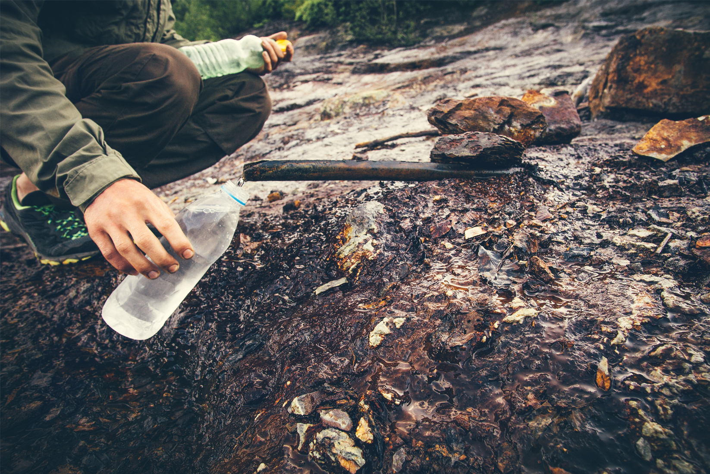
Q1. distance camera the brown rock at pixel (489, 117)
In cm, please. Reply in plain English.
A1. I'd say 74.6 centimetres.

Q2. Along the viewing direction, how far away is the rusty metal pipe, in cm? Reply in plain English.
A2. 61.2 centimetres or so.

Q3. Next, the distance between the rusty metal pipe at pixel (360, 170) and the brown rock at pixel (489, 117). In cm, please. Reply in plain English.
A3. I get 32.2 centimetres.

